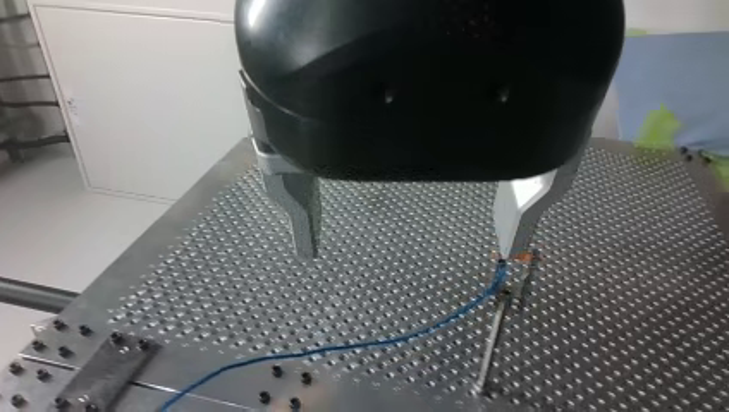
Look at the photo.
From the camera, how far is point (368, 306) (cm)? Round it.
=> approximately 59 centimetres
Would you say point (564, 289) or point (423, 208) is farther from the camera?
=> point (423, 208)
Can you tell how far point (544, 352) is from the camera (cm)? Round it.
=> approximately 55 centimetres
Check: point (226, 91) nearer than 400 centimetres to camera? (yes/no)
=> yes
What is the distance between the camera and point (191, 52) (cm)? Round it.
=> approximately 160 centimetres
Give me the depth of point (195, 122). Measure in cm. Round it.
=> approximately 174 centimetres
